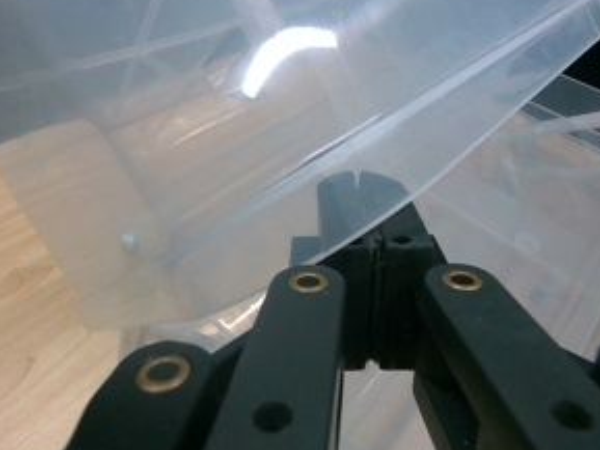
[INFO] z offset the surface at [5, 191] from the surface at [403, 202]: 12 inches
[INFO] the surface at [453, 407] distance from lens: 3 inches
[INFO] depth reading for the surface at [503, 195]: 17 inches
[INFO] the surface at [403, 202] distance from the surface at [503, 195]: 15 inches
